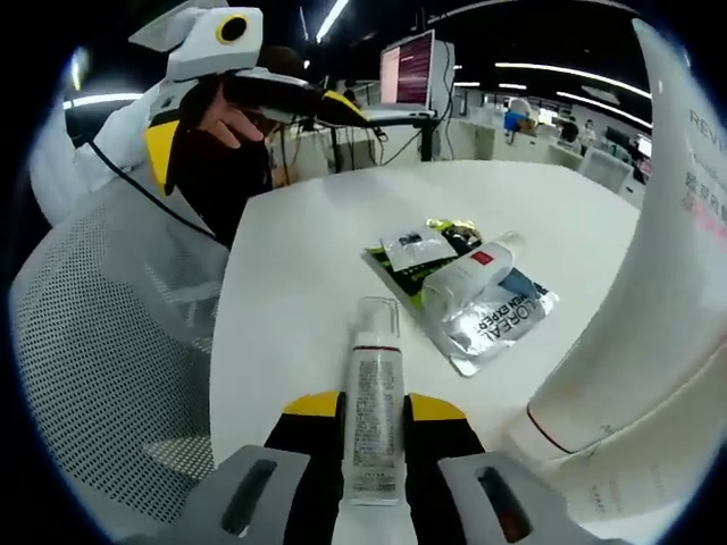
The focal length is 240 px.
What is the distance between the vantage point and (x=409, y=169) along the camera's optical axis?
0.50 metres

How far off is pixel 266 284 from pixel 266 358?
0.09 meters

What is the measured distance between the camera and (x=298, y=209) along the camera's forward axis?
356 mm

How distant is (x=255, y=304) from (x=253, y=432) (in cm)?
11.8

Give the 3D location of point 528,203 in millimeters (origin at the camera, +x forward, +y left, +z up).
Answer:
(349, -267, 141)

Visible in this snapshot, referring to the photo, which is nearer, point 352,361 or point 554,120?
point 352,361

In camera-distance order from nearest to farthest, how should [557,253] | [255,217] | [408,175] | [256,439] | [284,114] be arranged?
1. [256,439]
2. [284,114]
3. [557,253]
4. [255,217]
5. [408,175]

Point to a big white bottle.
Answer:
(636, 318)

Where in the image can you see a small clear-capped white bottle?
[373, 363]

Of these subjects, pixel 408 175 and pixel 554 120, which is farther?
pixel 554 120

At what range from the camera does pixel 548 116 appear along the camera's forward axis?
122.54 inches

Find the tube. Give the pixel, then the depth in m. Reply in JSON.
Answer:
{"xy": [471, 273], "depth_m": 0.160}

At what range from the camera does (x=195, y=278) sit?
0.23 meters

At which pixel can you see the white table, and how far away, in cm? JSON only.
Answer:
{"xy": [284, 284], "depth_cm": 21.8}

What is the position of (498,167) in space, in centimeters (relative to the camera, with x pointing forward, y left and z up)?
(54.0, -32.5, 31.5)

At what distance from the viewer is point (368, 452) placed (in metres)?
0.08

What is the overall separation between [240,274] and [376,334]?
0.624ft

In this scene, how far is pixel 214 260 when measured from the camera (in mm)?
254

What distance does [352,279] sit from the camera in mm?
218

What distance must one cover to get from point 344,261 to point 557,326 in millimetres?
209

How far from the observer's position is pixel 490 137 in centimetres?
282.5
